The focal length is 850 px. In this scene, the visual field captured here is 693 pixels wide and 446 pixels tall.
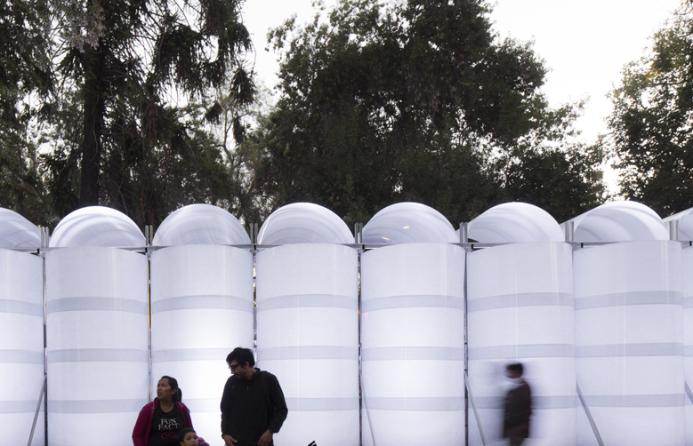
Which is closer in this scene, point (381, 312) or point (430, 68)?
point (381, 312)

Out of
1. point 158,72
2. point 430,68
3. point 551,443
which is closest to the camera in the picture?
point 551,443

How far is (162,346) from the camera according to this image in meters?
13.6

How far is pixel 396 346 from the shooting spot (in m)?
13.5

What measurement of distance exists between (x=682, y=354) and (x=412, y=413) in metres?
4.47

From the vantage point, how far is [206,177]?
122 feet

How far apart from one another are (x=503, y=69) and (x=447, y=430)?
23893 mm

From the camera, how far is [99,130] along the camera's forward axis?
23243 mm

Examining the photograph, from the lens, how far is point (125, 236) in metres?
14.3

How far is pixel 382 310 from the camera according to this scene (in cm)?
1367

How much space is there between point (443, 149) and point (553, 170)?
465 centimetres

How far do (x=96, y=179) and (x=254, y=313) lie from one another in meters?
9.92

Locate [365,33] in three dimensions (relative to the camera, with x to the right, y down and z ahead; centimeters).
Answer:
(76, -781, 3510)

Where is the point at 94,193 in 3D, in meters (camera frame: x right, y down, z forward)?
(-6.81, -0.81, 22.69)

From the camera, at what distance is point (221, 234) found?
14288 millimetres

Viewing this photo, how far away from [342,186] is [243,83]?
22.7 feet

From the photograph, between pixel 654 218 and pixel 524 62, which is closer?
pixel 654 218

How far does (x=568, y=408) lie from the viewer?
13.5 meters

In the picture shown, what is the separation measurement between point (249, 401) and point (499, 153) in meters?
27.4

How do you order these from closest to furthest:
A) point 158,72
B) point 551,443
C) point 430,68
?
point 551,443 < point 158,72 < point 430,68

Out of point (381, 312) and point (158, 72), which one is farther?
point (158, 72)

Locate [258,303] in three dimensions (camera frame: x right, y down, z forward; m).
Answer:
(-1.47, 1.34, 14.00)

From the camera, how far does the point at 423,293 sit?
13.5 m
